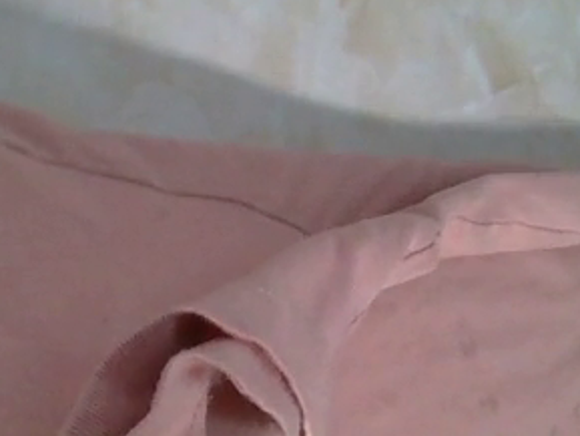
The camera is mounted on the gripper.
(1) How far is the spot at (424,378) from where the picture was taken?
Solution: About 35.5 centimeters
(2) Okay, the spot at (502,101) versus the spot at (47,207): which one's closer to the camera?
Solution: The spot at (47,207)
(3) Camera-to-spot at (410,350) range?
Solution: About 35.1 centimeters
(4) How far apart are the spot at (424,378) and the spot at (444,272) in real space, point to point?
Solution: About 4.8 centimeters
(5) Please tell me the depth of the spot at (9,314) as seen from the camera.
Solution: About 22.0 centimeters
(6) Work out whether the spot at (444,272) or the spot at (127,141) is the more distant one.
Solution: The spot at (444,272)
